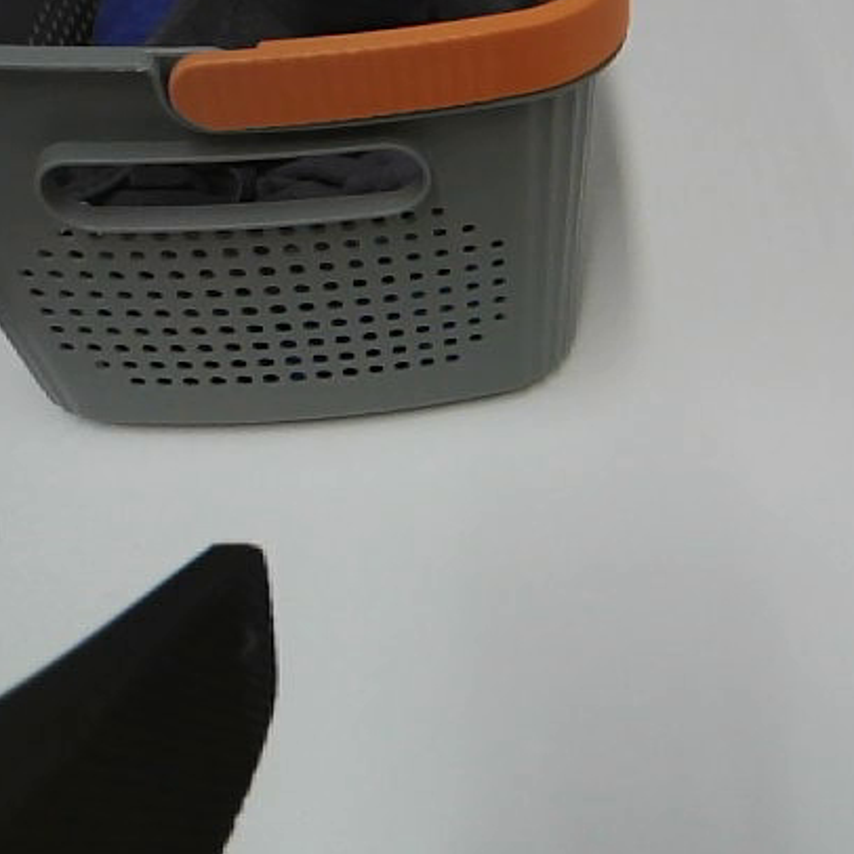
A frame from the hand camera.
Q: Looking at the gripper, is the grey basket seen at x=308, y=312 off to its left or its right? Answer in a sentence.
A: The side of the gripper that the grey basket seen at x=308, y=312 is on is the left.
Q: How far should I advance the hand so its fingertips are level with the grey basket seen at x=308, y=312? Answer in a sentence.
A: Along where the gripper points, the separation between its tips and the grey basket seen at x=308, y=312 is 263 mm.
